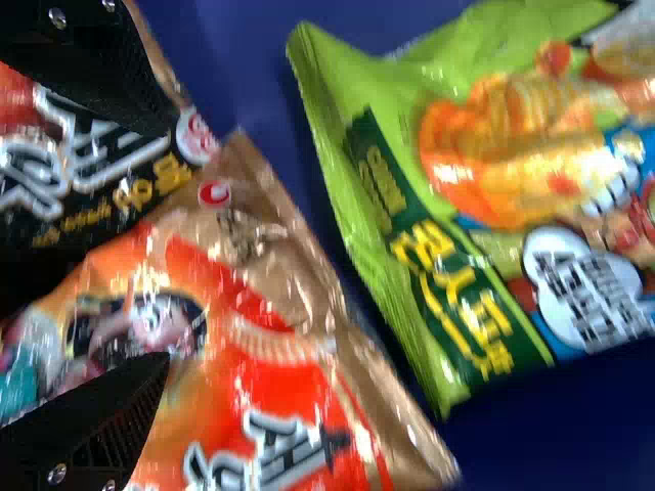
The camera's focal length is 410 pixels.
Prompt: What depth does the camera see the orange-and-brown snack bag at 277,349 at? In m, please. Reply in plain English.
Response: In this image, the depth of the orange-and-brown snack bag at 277,349 is roughly 0.150 meters.

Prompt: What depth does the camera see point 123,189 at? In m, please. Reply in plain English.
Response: Point 123,189 is at a depth of 0.185 meters.

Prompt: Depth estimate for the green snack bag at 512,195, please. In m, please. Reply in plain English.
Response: The camera is separated from the green snack bag at 512,195 by 0.132 meters.

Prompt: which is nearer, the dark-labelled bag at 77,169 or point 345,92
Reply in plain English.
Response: In the comparison between the dark-labelled bag at 77,169 and point 345,92, the closer to the camera is point 345,92.

